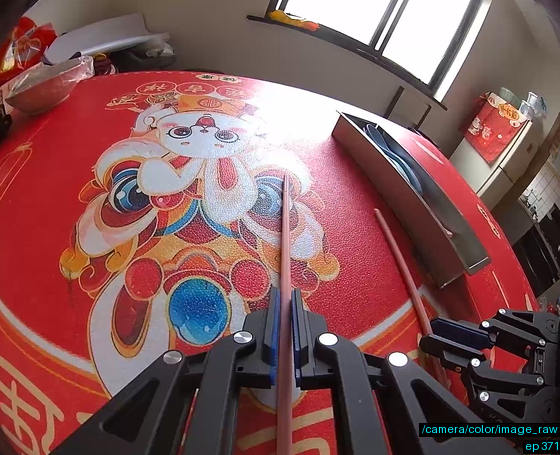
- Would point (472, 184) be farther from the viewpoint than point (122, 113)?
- yes
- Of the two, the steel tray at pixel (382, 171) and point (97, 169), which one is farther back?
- The steel tray at pixel (382, 171) is further.
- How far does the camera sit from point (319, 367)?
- Looks like 6.6 centimetres.
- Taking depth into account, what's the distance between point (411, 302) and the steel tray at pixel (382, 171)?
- Roughly 15.4 centimetres in a straight line.
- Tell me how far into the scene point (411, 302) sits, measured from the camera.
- Close to 15.9 centimetres.
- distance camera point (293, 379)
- About 10.1 centimetres.
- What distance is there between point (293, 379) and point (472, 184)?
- The distance is about 199.4 centimetres.
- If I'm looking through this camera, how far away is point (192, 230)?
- Looks like 14.6 centimetres.
